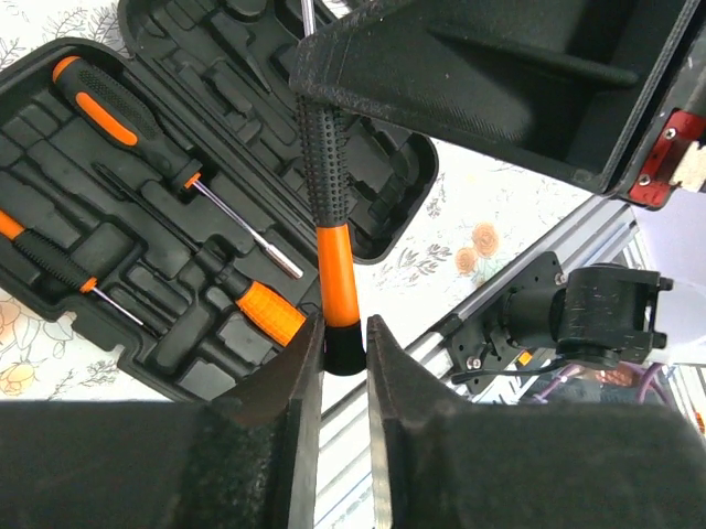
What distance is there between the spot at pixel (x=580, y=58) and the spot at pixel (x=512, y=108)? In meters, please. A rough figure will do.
around 0.02m
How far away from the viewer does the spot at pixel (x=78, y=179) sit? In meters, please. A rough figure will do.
around 0.25m
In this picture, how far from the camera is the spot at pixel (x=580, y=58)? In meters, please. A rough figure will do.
around 0.10m
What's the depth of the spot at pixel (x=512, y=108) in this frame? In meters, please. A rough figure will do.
around 0.10m
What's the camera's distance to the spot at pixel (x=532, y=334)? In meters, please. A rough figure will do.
around 0.42m
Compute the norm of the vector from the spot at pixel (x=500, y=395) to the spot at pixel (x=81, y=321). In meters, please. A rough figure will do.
around 0.39m
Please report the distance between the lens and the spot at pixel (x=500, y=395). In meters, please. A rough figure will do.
around 0.46m
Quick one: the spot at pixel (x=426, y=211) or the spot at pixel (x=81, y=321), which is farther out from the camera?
the spot at pixel (x=426, y=211)
